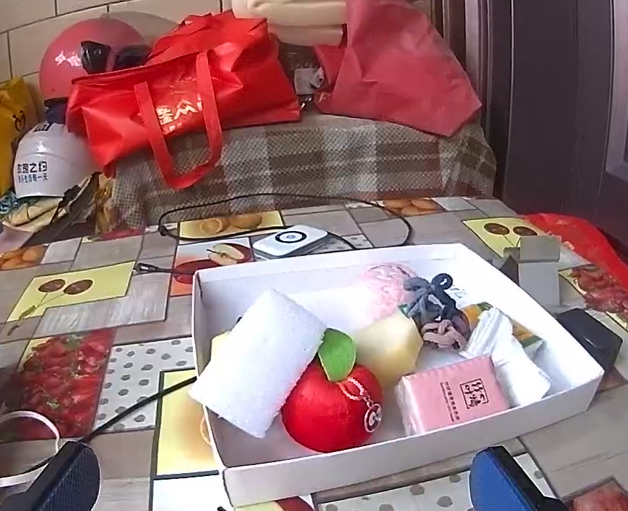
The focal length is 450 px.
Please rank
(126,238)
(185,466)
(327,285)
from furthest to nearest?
(126,238) > (327,285) > (185,466)

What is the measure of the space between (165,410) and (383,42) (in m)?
0.713

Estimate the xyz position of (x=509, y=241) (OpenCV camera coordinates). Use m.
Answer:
(0.280, -0.027, 0.602)

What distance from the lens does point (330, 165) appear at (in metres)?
0.814

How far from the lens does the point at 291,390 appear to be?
0.274 m

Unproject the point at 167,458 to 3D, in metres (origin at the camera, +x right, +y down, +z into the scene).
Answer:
(-0.101, 0.138, 0.275)

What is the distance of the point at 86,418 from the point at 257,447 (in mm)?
144

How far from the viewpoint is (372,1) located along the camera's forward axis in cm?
70.7

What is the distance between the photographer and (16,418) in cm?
29.8

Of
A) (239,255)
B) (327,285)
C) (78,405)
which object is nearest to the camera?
(78,405)

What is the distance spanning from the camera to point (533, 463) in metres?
0.264

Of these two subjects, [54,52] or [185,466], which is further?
[54,52]

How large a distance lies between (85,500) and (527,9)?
98.2 centimetres

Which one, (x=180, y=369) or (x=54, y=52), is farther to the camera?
(x=54, y=52)

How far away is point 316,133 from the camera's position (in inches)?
31.18

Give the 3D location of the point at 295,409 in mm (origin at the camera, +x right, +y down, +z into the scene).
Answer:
(-11, 96, 270)

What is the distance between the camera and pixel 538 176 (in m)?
0.871

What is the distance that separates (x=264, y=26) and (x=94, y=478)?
79.3 cm

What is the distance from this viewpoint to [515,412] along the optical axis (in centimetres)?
26.4

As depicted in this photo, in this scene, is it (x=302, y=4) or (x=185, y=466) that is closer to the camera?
(x=185, y=466)

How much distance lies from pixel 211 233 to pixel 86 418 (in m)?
0.374

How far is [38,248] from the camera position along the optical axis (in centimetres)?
62.5
